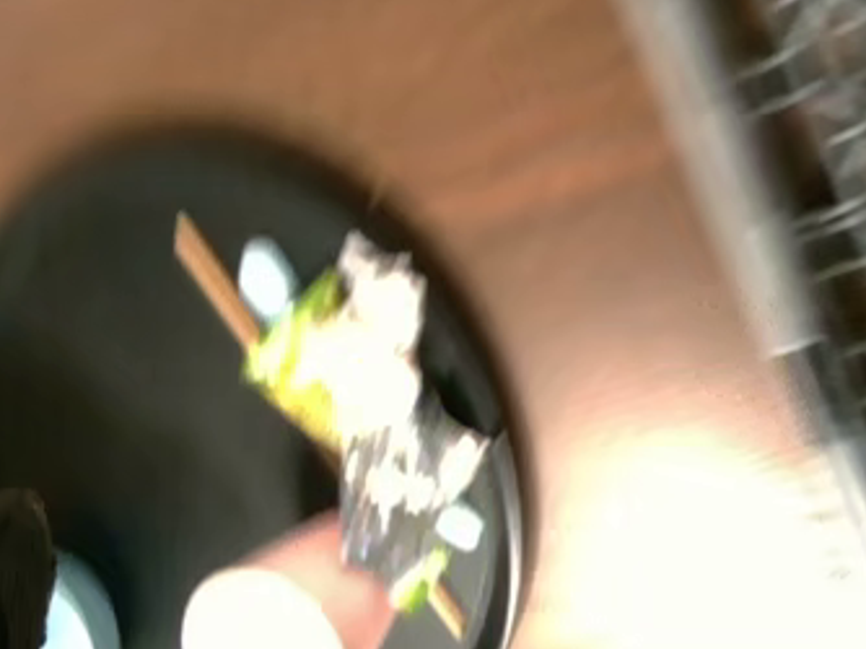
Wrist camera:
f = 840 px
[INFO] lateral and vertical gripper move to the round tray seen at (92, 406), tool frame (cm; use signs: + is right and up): -21.7, -20.2
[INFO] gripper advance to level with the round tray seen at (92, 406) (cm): 31.1
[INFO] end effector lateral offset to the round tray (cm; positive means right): -21.7
